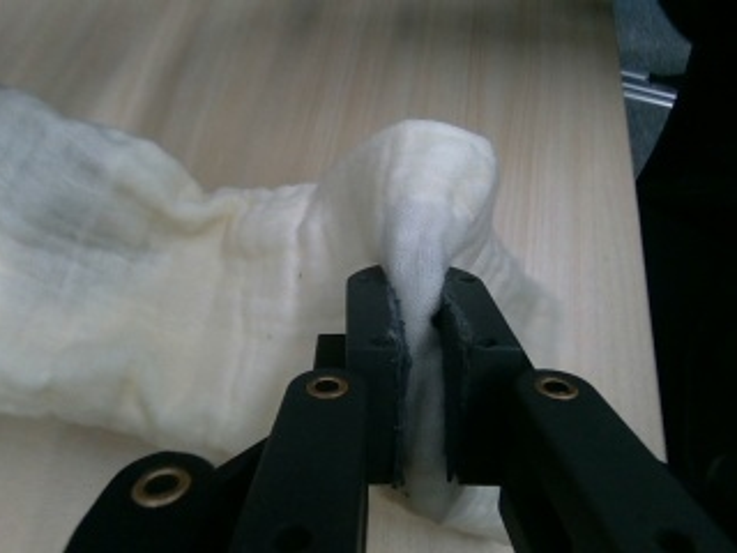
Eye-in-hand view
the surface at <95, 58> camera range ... 220 mm
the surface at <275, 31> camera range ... 240 mm
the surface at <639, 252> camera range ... 209 mm
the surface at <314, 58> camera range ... 235 mm
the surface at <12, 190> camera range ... 98 mm
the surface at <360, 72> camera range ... 235 mm
